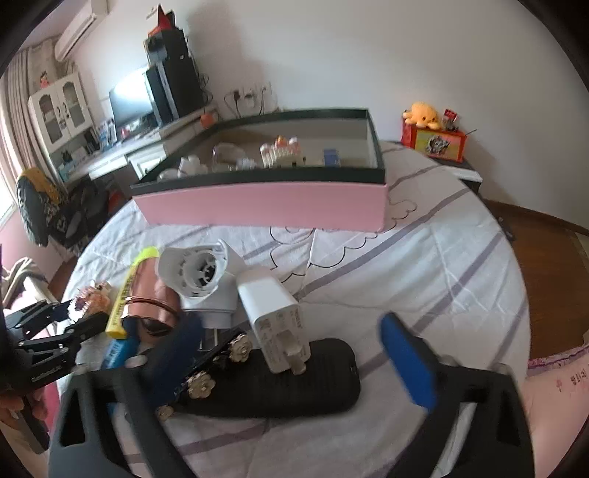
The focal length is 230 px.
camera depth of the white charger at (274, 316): 0.094 metres
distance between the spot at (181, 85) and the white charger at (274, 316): 1.333 metres
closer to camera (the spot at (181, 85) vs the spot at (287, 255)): the spot at (287, 255)
